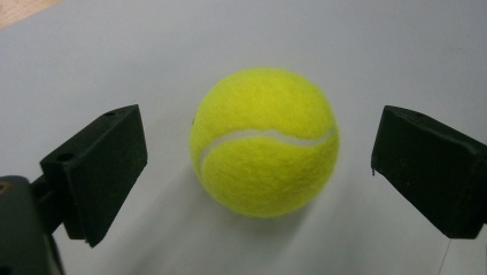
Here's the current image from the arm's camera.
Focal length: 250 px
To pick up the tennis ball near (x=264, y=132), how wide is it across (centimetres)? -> about 5.9 cm
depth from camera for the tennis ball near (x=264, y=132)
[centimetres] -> about 8.3 cm
